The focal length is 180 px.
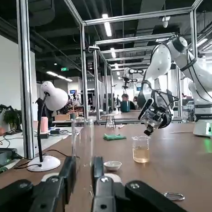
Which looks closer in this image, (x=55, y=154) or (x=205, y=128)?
(x=55, y=154)

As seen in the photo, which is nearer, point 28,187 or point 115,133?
point 28,187

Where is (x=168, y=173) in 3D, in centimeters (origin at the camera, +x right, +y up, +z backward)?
(21.8, -23.3, -62.5)

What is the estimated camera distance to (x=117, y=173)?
640mm

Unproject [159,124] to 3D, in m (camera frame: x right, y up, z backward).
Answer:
(0.269, -0.095, -0.915)

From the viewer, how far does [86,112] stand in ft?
6.726

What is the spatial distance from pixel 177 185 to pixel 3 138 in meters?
1.458

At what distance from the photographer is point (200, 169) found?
646 millimetres

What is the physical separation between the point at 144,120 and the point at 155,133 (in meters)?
0.492

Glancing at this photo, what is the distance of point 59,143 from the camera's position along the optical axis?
45.02 inches

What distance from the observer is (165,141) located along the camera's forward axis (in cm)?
110.9

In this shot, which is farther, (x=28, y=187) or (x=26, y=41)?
(x=26, y=41)

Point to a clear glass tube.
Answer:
(83, 143)

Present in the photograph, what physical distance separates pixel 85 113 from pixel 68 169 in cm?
193.4

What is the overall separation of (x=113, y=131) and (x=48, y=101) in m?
0.868

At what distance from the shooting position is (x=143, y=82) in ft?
3.435

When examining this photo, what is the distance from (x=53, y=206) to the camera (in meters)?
0.081

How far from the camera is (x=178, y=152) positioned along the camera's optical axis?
2.853 feet
